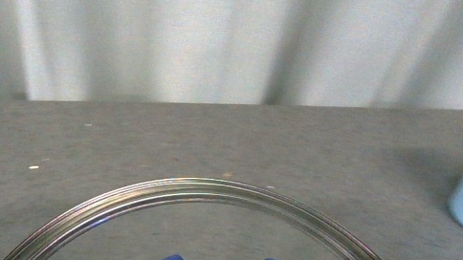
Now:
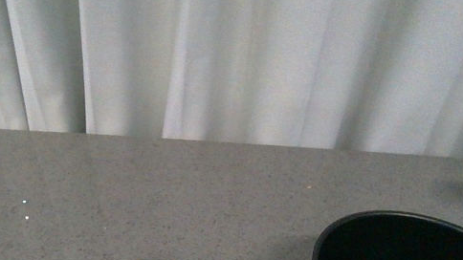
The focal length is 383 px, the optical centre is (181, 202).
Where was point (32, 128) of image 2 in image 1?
out of view
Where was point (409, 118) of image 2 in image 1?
[358, 63]
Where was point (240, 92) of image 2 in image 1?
[131, 30]
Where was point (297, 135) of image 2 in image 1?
[215, 89]
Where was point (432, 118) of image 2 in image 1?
[386, 62]
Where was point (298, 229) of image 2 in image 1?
[209, 254]
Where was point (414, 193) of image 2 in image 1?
[360, 172]
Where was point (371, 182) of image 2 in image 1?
[308, 157]
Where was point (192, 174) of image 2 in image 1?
[67, 163]
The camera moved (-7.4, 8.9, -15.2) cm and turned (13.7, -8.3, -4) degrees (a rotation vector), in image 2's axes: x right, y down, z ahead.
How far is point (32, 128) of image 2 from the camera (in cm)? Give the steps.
Same point in image 1: out of view, so can't triangulate
Depth: about 64.0 cm
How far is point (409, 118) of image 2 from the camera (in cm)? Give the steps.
Same point in image 1: (358, 63)
Lens distortion: small
With the camera's turn undone = (358, 63) rotated by (-13.7, 8.3, 4) degrees = (425, 168)
Disparity in y = 168 - 118 = 50 px
Pixels from centre = 168 - 202 = -34 px
Depth = (focal length * move down - pixels from centre * move ahead) / disparity = (383 * 8.9 - (-34) * (-15.2)) / 50 = (3408.7 - 516.8) / 50 = 2891.9 / 50 = 57.8 cm
